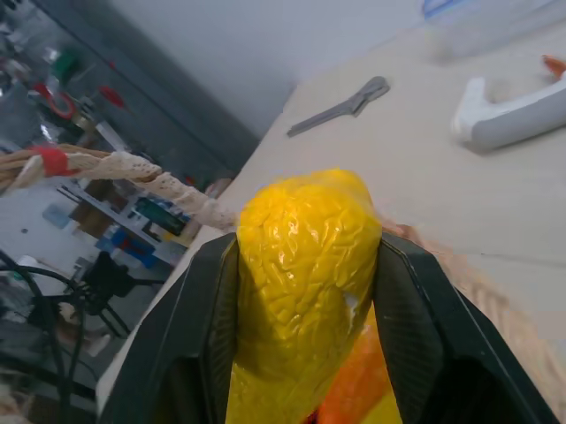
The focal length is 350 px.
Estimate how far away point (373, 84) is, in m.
0.525
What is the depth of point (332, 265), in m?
0.079
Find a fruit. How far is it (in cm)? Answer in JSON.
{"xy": [304, 264], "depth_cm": 7.9}
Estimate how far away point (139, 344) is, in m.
0.060
